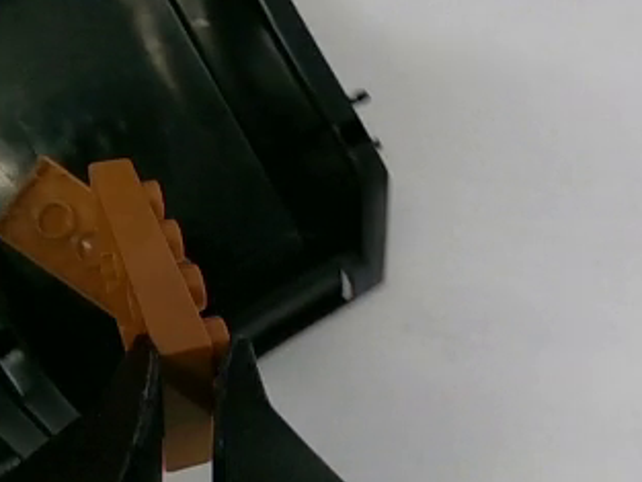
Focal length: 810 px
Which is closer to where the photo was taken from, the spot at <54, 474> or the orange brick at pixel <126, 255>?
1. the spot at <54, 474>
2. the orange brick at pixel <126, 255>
1
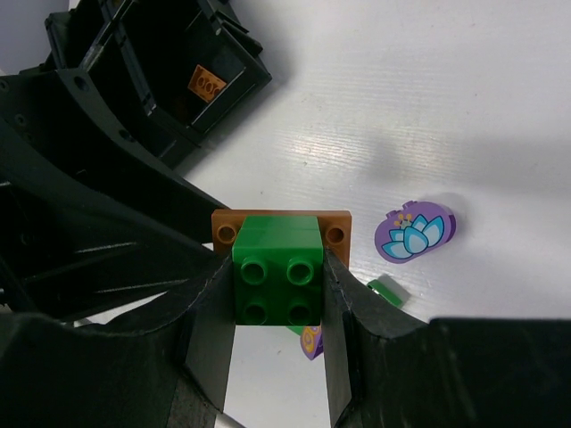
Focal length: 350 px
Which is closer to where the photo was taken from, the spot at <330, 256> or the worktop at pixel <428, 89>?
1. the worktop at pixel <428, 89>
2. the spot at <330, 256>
2
